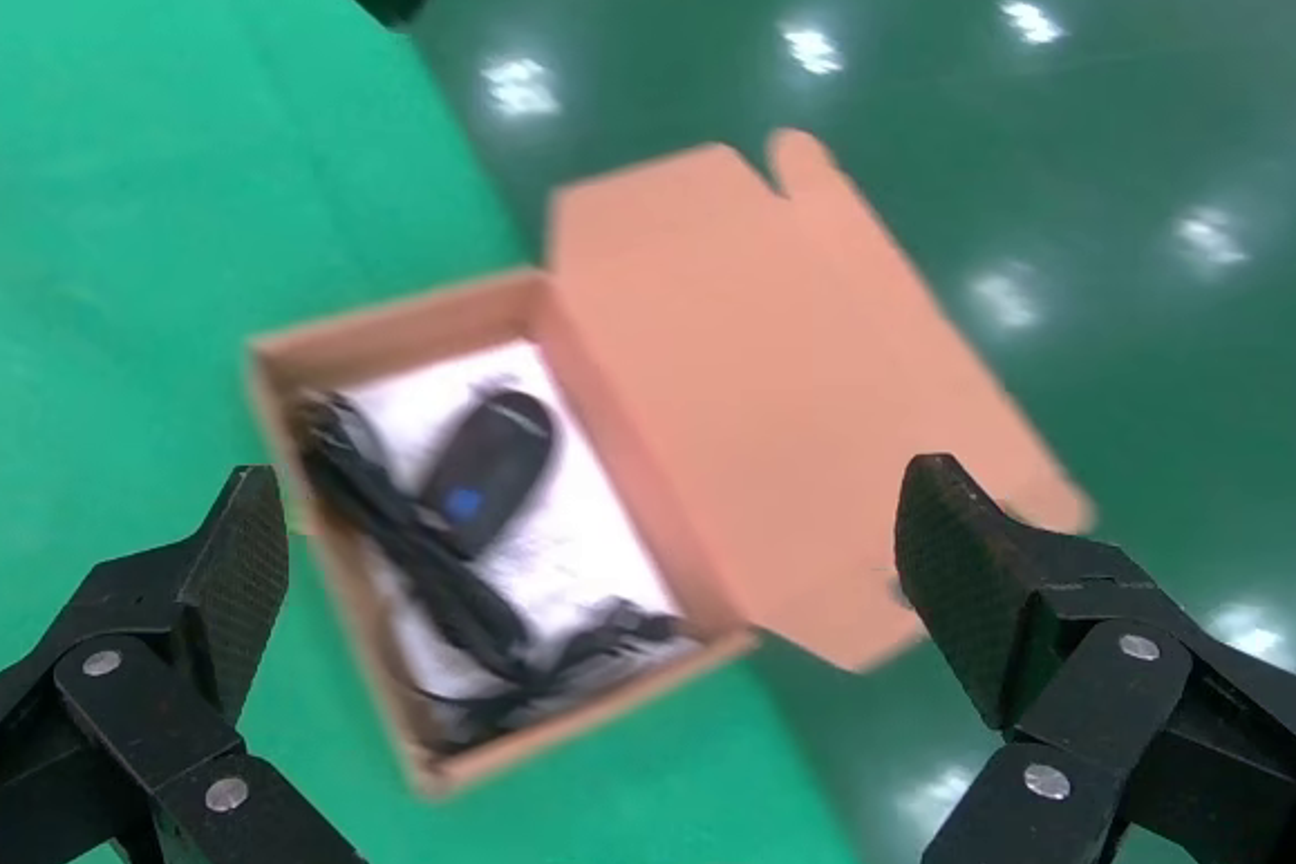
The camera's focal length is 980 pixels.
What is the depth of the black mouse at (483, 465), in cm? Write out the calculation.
True span ≈ 5.5 cm
Opposite edges: (450, 437), (527, 501)
Apparent span = √((527 - 450)² + (501 - 437)²) = 100 px
Distance from the camera = focal length × true span / apparent span = 980 × 5.5 / 100 = 53.9 cm
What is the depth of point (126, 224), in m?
0.58
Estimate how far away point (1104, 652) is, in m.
0.10
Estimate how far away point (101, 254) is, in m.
0.56
